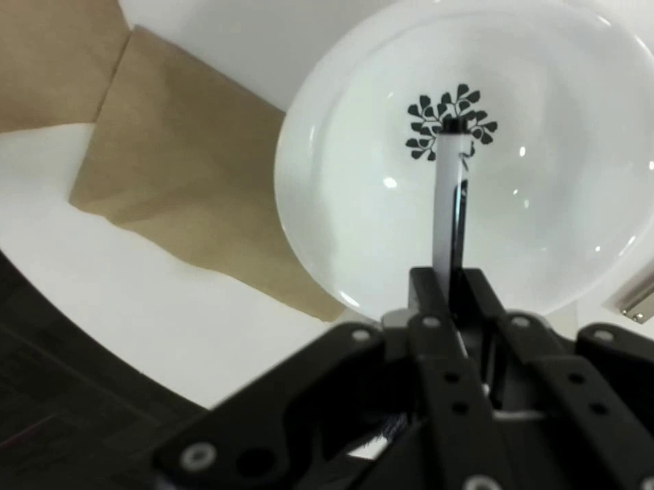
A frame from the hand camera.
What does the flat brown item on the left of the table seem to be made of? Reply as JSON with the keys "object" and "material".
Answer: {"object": "flat brown item", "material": "paper"}
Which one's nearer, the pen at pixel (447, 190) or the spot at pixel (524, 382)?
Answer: the spot at pixel (524, 382)
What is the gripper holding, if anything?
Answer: A white and black pen
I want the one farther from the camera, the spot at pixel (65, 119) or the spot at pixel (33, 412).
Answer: the spot at pixel (33, 412)
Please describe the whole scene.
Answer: A black gripper holds a white and black pen over a shiny white bowl with a dark leafy design inside. The bowl sits on a white table with brown paper to its left, and part of a metallic object shows at the right edge. A dark floor is visible past the curved edge of the table.
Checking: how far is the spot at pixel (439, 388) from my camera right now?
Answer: 9.2 centimeters
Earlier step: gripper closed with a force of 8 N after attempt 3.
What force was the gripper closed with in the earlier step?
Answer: 8 N
